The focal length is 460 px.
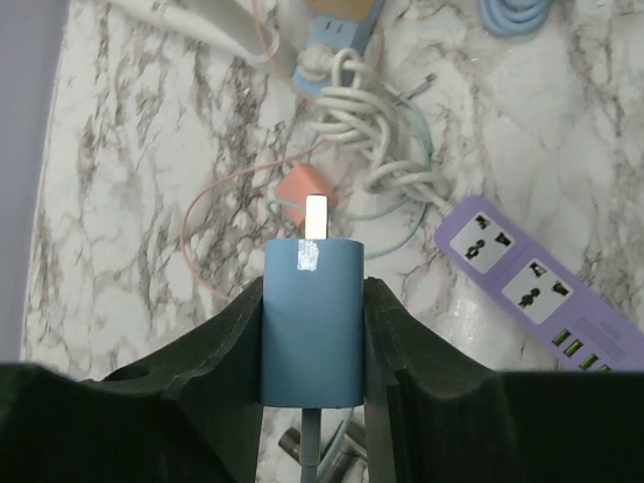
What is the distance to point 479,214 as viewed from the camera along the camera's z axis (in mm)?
325

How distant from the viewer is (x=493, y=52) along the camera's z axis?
14.04 inches

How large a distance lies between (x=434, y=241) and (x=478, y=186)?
62 millimetres

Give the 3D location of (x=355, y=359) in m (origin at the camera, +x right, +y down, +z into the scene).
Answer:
(0.008, 0.029, 0.113)

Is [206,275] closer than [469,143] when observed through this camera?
No

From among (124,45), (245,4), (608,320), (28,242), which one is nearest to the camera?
(608,320)

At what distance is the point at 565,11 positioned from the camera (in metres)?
0.334

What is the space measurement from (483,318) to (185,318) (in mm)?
299

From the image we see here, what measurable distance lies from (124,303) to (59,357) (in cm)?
12.8

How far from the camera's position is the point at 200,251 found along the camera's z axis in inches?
18.83

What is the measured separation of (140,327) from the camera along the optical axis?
0.510 metres

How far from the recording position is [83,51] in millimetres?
583

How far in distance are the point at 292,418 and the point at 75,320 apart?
312 millimetres

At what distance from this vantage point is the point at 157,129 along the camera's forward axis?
0.516 meters

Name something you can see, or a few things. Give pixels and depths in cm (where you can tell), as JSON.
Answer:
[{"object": "marble table", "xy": [140, 182], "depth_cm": 52.4}, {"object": "thin cable", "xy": [309, 461]}]

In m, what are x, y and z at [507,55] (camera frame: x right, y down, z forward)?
(0.147, -0.148, 0.352)

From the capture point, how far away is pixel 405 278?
379 millimetres

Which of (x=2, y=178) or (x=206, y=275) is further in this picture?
(x=2, y=178)
